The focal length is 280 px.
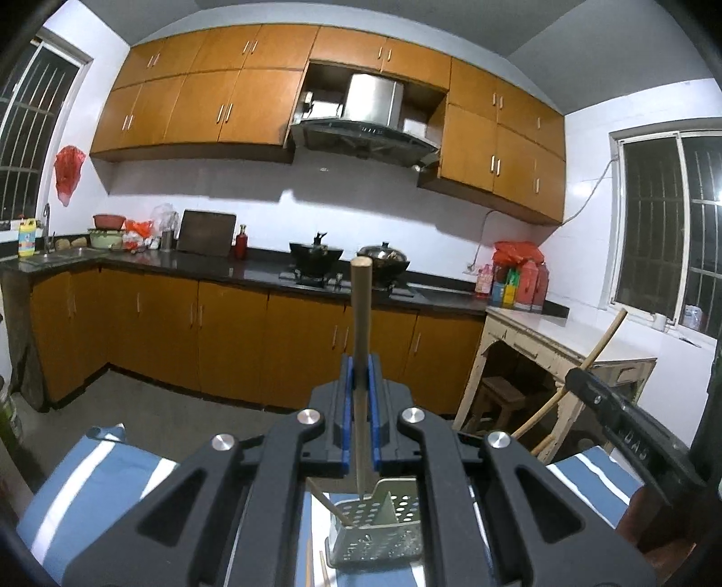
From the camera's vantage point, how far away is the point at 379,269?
5.174 feet

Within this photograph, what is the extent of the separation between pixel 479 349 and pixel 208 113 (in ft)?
6.996

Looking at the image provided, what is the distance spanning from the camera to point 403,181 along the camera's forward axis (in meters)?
1.836

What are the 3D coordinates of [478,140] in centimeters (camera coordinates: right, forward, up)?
(75.9, 146.9, 99.4)

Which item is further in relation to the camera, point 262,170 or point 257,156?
point 262,170

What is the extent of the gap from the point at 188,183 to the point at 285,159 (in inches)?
30.35

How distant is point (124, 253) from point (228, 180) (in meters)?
0.888

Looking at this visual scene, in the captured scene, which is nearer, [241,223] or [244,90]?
[244,90]

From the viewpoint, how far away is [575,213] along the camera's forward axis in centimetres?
154.0

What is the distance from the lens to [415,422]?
0.075 m

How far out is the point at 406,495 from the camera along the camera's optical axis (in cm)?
26.3

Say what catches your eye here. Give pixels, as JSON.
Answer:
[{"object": "blue-and-white striped cloth", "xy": [90, 473]}, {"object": "pale green perforated utensil holder", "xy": [379, 533]}, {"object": "wooden chopstick", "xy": [361, 307]}]

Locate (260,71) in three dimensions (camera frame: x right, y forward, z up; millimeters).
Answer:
(-613, 1202, 1364)

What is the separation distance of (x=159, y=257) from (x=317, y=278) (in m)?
1.028

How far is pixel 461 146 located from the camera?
4.812 ft

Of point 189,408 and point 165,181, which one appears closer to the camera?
point 189,408

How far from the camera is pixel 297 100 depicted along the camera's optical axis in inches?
51.06

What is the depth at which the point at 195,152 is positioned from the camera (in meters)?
1.445
